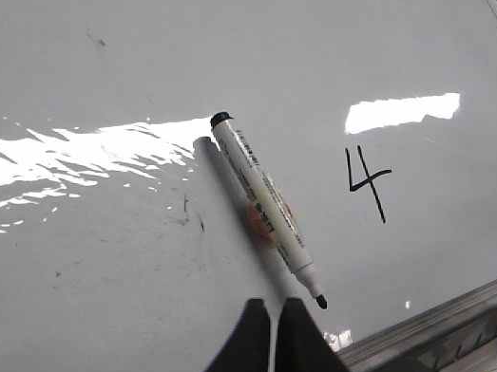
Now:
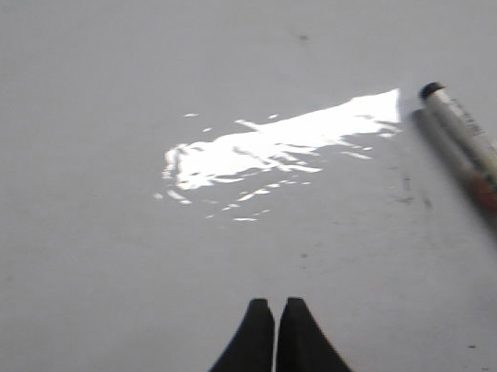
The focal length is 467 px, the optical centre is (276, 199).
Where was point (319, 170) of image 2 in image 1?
[94, 184]
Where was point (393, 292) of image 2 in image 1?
[156, 312]
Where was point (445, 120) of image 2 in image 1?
[226, 150]
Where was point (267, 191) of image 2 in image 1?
[25, 200]
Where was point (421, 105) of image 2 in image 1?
[210, 132]
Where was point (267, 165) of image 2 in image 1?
[32, 172]
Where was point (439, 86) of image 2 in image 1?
[228, 116]
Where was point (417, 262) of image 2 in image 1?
[184, 283]
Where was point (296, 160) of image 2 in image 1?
[68, 171]
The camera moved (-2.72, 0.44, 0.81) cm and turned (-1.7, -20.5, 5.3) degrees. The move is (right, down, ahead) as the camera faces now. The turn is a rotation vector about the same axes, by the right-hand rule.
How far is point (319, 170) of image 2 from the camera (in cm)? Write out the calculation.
Same point in image 1: (94, 184)
Lens distortion: small
With the camera's turn undone = (94, 184) rotated by (1.7, 20.5, -5.3) degrees = (268, 180)
Shift in x = 268 − 319 = -51 px
Pixels from centre = 268 − 276 = -8 px
Depth = (focal length × move right − pixels from centre × move ahead) / shift = (467 × (-2.72) − (-8) × 0.81) / (-51) = (-1270.24 − (-6.48)) / (-51) = -1263.76 / (-51) = 24.8 cm
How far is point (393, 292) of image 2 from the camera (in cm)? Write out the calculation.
Same point in image 1: (156, 312)
Lens distortion: small
With the camera's turn undone = (156, 312) rotated by (1.7, 20.5, -5.3) degrees = (336, 298)
Shift in x = 336 − 393 = -57 px
Pixels from centre = 336 − 276 = 60 px
Depth = (focal length × move right − pixels from centre × move ahead) / shift = (467 × (-2.72) − 60 × 0.81) / (-57) = (-1270.24 − 48.6) / (-57) = -1318.84 / (-57) = 23.1 cm
